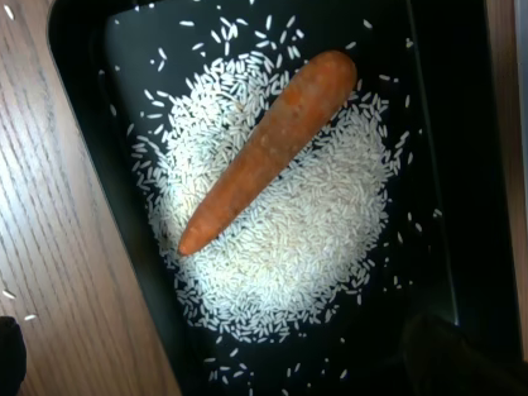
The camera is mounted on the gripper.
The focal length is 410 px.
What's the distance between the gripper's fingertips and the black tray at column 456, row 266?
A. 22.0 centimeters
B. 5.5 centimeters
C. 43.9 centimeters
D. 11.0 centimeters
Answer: A
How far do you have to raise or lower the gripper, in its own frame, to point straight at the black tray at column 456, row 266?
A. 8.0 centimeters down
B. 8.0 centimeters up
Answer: A
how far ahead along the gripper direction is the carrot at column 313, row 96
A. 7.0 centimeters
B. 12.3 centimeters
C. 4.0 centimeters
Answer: B
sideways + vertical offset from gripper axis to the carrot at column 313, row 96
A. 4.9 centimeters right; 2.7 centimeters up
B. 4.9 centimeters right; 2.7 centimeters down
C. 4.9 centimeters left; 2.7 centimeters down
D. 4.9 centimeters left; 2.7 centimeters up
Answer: A
